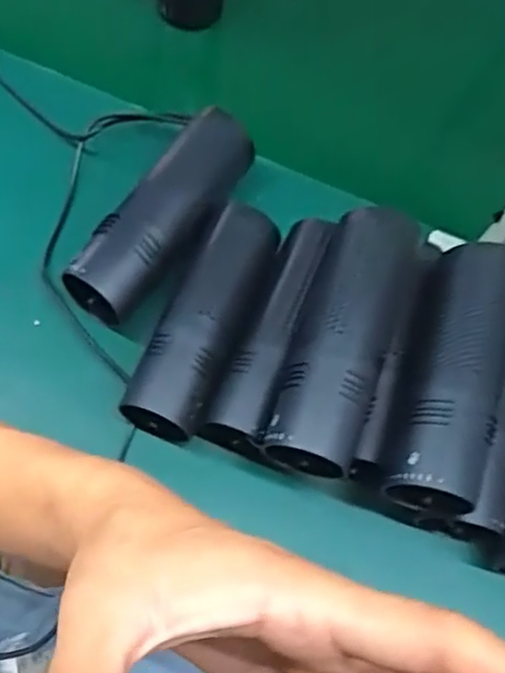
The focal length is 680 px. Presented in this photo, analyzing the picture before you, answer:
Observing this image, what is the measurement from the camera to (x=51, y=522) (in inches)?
8.89

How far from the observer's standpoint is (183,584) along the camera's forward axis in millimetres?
174

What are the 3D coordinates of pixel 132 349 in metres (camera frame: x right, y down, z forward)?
(-0.088, 0.012, 0.500)

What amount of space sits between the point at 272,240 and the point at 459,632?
1.262ft

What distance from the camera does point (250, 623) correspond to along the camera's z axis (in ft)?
0.55

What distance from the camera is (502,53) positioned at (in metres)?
0.93

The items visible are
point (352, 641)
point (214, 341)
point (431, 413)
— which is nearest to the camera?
point (352, 641)

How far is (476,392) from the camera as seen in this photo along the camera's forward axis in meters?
0.42

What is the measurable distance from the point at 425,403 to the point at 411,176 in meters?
0.65

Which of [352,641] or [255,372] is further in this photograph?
[255,372]

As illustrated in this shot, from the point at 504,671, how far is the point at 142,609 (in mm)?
86

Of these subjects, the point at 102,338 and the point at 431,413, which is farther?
the point at 102,338

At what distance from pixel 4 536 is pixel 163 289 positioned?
0.945 feet

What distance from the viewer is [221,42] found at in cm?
84.1

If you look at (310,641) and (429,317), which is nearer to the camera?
(310,641)

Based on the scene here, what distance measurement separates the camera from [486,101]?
96.5cm

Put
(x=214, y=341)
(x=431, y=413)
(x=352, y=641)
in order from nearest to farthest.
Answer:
(x=352, y=641)
(x=431, y=413)
(x=214, y=341)

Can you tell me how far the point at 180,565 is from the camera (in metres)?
0.18

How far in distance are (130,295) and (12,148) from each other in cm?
16.8

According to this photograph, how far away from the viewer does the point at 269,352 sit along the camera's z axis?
46.0 centimetres

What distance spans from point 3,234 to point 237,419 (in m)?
0.24

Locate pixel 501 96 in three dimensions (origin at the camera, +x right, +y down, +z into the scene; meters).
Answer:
(0.289, -0.269, 0.959)

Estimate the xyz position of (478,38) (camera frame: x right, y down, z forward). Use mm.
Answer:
(246, -321, 920)
